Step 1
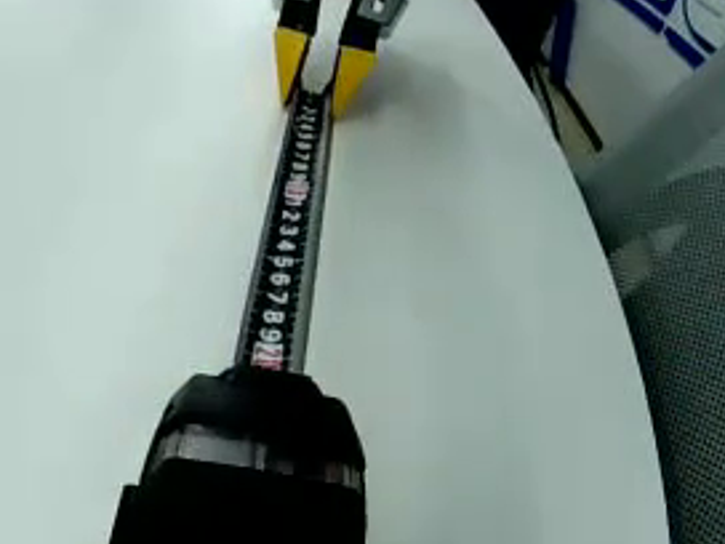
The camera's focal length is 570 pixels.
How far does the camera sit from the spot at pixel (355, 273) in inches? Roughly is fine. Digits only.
10
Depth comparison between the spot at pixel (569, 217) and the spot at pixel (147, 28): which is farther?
spot at pixel (147, 28)
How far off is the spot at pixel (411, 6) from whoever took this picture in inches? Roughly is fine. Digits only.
21
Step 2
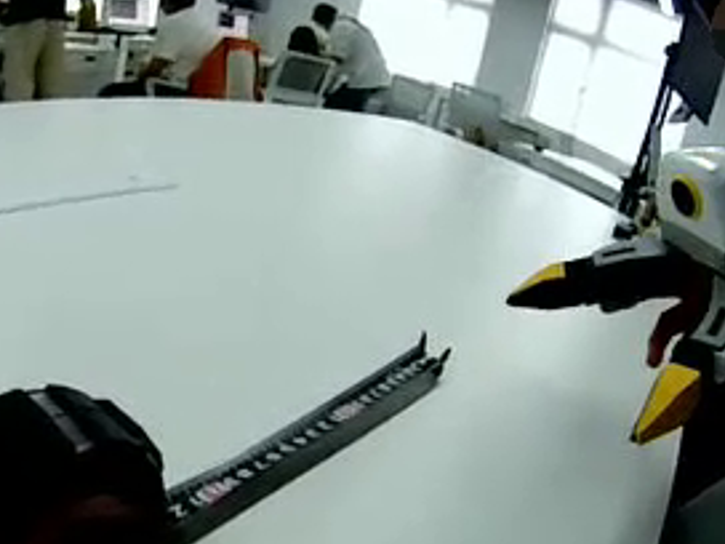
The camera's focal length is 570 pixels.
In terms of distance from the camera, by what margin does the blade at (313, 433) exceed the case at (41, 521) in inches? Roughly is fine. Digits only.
6
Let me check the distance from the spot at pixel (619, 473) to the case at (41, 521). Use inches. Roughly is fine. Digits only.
13
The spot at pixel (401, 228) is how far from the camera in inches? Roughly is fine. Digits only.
25
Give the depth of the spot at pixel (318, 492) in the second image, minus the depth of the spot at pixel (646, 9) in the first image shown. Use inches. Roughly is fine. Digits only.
-62
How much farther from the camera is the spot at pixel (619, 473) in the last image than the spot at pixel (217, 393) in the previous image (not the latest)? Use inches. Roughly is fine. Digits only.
9
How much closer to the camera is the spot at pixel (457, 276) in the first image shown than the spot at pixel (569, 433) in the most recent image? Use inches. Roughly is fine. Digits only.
3
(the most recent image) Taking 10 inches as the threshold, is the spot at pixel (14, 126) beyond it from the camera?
yes
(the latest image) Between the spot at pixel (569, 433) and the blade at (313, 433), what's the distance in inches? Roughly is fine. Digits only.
7
